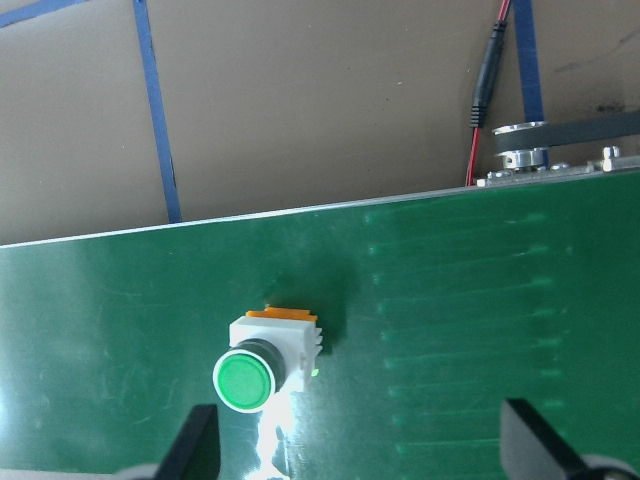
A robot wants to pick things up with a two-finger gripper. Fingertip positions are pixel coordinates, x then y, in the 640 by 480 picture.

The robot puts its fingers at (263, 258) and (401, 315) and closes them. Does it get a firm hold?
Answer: No

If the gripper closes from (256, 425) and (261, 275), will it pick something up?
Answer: Yes

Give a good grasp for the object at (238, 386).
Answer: [[220, 348], [331, 360]]

